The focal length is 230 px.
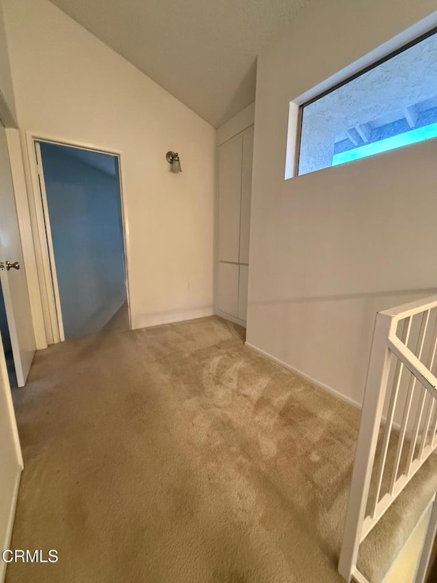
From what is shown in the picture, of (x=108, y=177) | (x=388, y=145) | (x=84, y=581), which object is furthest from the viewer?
(x=108, y=177)

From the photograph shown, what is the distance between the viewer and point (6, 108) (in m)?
1.76

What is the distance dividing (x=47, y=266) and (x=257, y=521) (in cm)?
267

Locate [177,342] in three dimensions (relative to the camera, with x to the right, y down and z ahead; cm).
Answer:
(-46, 57, 260)

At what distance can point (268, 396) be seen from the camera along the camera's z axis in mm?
1701

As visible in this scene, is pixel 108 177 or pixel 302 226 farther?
pixel 108 177

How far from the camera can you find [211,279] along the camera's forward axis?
3514mm

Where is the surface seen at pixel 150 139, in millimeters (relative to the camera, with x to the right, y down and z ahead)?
(-799, -1783, 2723)

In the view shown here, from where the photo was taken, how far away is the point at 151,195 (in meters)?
2.82

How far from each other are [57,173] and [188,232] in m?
2.40

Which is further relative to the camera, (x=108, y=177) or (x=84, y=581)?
(x=108, y=177)

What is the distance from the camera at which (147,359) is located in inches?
87.4

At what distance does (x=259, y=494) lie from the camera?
40.7 inches

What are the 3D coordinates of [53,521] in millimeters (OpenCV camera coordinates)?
(-654, 912, 918)

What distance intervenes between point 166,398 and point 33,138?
104 inches

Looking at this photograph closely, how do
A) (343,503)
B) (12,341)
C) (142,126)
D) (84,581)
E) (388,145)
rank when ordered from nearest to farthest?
(84,581) → (343,503) → (388,145) → (12,341) → (142,126)

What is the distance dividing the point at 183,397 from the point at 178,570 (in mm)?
919

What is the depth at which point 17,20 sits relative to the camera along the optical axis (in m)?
1.97

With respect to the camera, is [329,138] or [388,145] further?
[329,138]

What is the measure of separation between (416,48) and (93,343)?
336 cm

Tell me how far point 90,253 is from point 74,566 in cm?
415

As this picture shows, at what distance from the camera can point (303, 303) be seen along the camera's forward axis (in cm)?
188

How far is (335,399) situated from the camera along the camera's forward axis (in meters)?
1.69
